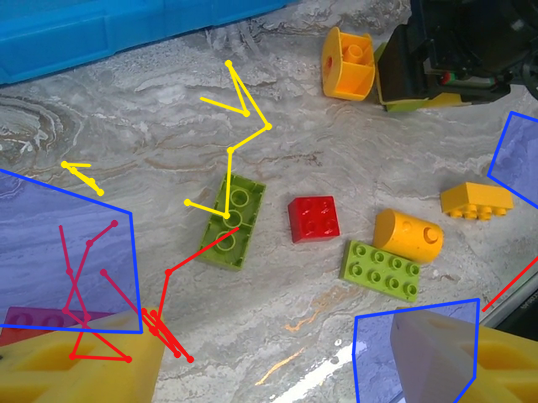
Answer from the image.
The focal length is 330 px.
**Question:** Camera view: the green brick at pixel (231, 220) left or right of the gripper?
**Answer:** Left.

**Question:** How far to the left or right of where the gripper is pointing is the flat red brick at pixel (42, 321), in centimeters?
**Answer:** 13.1 centimeters left.

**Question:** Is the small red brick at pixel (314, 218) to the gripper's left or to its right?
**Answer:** Right.

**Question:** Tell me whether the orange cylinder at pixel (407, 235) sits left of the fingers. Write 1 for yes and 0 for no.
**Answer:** 0

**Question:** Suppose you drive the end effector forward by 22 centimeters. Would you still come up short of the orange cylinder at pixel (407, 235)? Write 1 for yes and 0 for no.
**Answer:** 0

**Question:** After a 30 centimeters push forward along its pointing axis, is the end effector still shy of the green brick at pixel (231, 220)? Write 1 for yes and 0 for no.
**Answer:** 0

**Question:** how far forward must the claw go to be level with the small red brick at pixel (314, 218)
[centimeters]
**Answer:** 14.9 centimeters.

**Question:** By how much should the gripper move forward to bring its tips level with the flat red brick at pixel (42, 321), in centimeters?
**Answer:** 6.6 centimeters.

